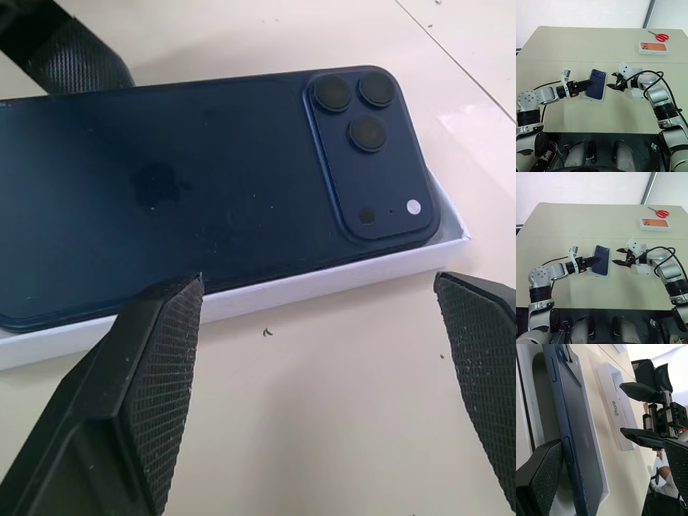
Input: How far away from the viewer does pixel [251, 461] sit? Use cm. Number only.
Output: 12.7
Input: How far from the white box seen at [267, 296] is pixel [183, 194]? Use cm. Number only.
Output: 4.6
Input: What's the z-distance of the white box seen at [267, 296] from the camera? Use cm. Number only.
Output: 15.0
Input: Depth estimate for pixel [207, 210], please. Use cm. Number only.
Output: 14.7
Input: Which is at less depth: pixel [356, 465] or pixel [489, 301]?
Output: pixel [489, 301]
